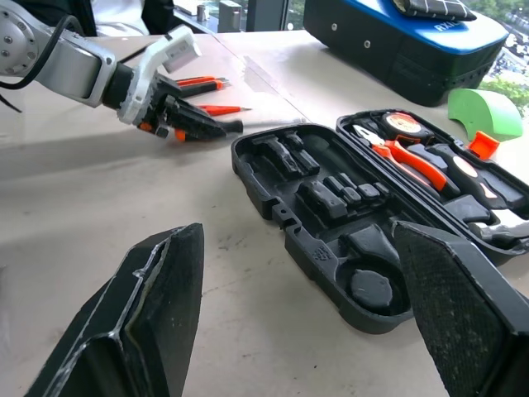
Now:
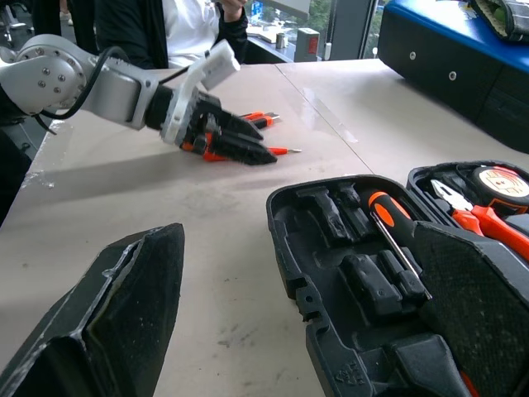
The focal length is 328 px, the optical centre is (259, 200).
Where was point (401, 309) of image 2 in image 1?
[347, 213]
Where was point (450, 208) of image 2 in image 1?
[369, 144]
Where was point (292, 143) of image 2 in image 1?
[242, 102]
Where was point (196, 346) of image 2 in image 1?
hidden
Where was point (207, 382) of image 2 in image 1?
[215, 276]
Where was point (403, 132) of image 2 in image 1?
[332, 92]
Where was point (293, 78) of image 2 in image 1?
[231, 47]
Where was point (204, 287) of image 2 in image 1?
[196, 215]
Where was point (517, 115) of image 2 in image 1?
[413, 75]
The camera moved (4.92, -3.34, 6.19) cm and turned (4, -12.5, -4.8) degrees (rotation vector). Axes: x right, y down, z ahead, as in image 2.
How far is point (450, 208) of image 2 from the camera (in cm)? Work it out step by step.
In image 1: (369, 144)
Lens distortion: small
With the camera's turn undone = (369, 144) rotated by (-4, 12.5, 4.8) degrees = (459, 176)
Disparity in y = 176 − 208 = -32 px
Pixels from centre = 176 − 200 = -24 px
Depth = (focal length × move down − pixels from centre × move ahead) ÷ disparity = (328 × (-3.34) − (-24) × 6.19) ÷ (-32) = (-1095.52 − (-148.56)) ÷ (-32) = -946.96 ÷ (-32) = 29.6 cm
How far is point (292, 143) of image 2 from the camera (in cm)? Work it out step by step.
In image 1: (242, 102)
Lens distortion: small
With the camera's turn undone = (242, 102) rotated by (-4, 12.5, 4.8) degrees = (321, 127)
Disparity in x = 321 − 292 = 29 px
Pixels from centre = 321 − 259 = 62 px
Depth = (focal length × move right − pixels from centre × move ahead) ÷ disparity = (328 × 4.92 − 62 × 6.19) ÷ 29 = (1613.76 − 383.78) ÷ 29 = 1229.98 ÷ 29 = 42.4 cm
